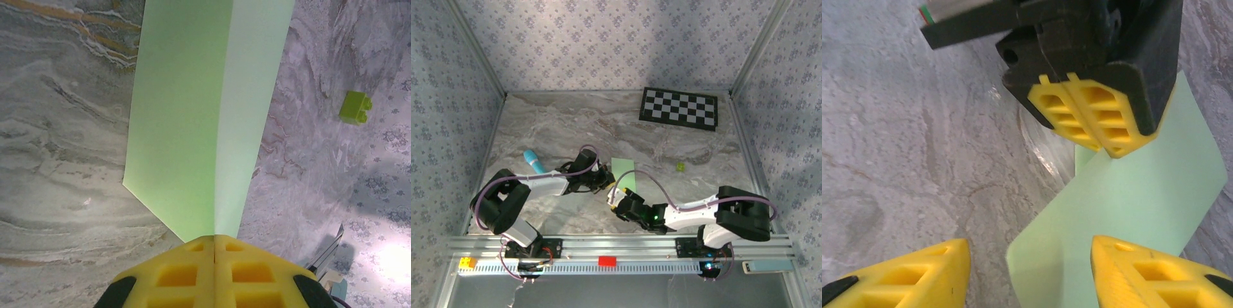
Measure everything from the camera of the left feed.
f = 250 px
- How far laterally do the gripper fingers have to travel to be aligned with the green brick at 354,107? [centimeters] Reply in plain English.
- I need to move sideways to line up with the green brick at 354,107, and the move is 16.4 cm to the right.
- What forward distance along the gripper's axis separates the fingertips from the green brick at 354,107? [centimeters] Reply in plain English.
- Only counting the approach direction, the green brick at 354,107 is forward of the fingertip plane by 21.5 cm.
